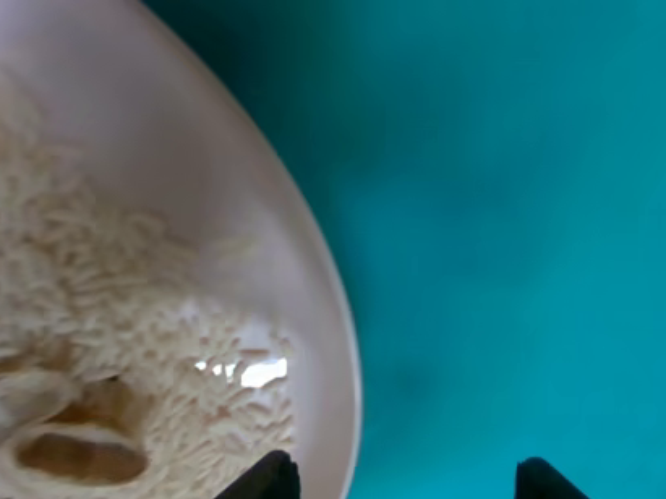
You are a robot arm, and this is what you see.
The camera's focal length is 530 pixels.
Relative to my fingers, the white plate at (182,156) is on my left.
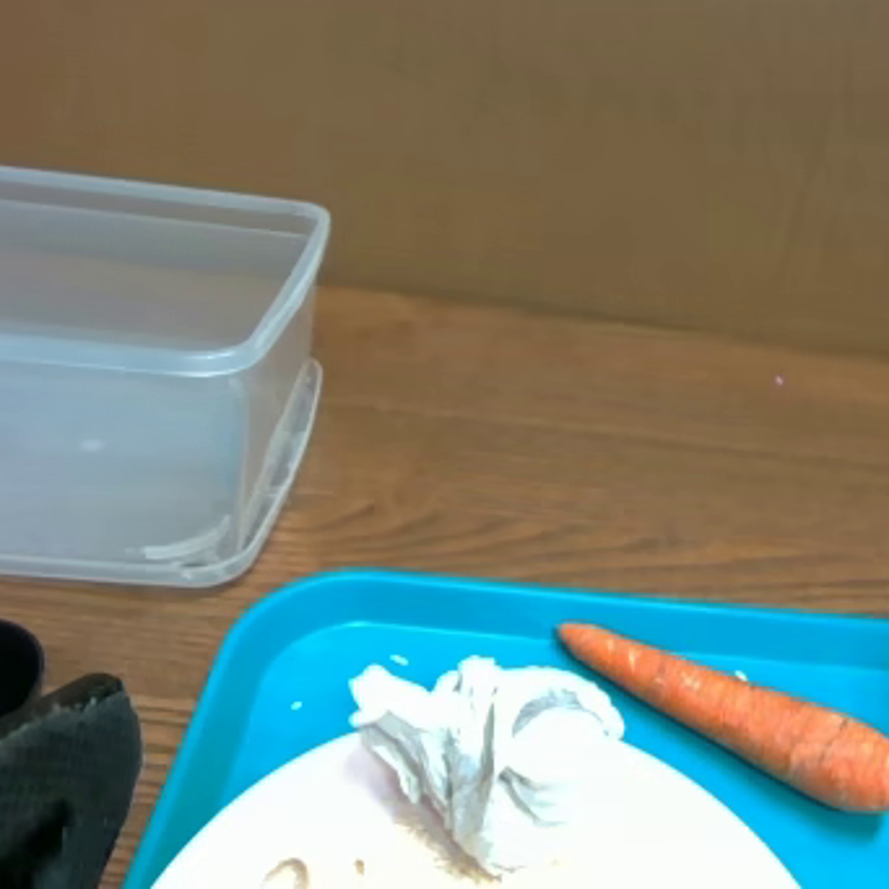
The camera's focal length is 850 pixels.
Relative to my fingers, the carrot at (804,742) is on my right.
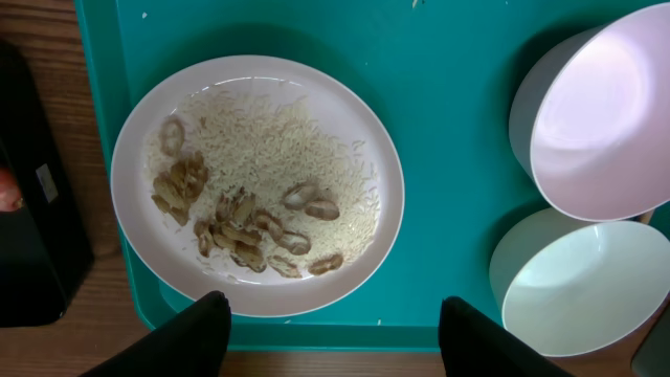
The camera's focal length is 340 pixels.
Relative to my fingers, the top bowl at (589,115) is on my right.
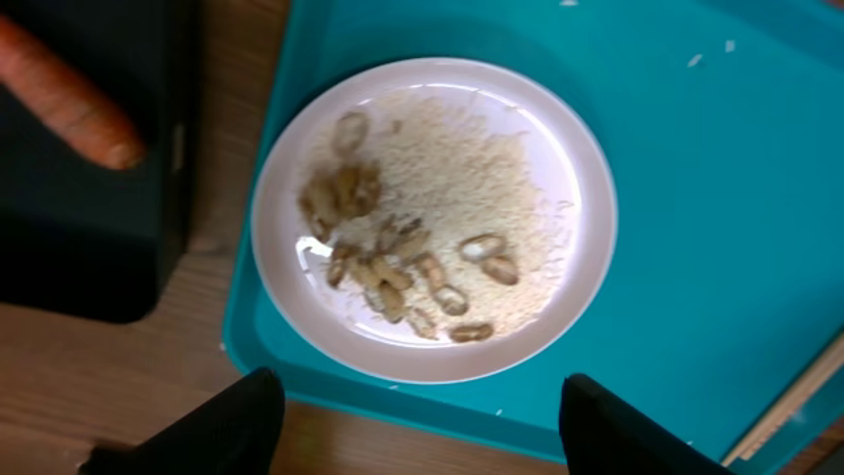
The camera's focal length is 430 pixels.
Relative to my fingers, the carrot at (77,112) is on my left.
